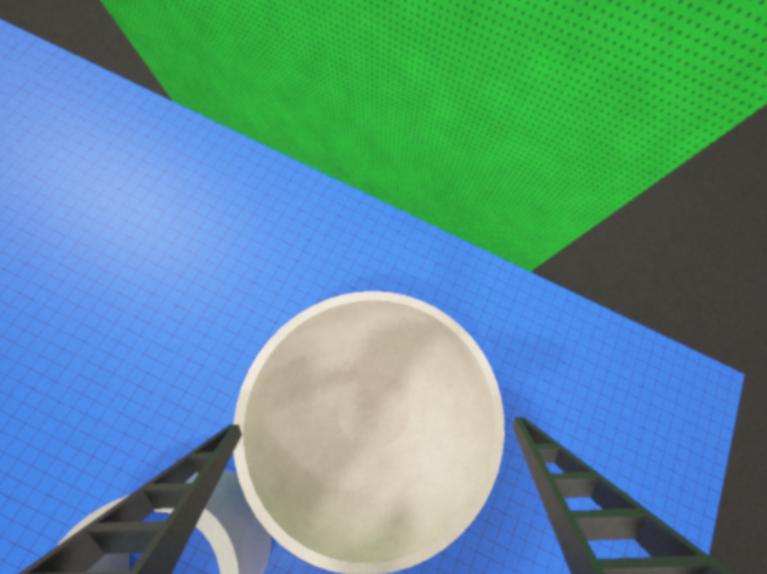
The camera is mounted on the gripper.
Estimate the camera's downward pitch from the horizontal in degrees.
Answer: 72°
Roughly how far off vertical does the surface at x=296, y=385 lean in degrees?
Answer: 40°
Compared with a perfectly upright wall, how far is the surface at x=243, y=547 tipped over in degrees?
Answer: 0°
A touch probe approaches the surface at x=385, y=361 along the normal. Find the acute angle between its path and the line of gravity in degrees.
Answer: 34°
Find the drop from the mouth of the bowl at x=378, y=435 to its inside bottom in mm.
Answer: 58 millimetres
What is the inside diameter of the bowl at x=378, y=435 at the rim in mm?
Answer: 129 millimetres
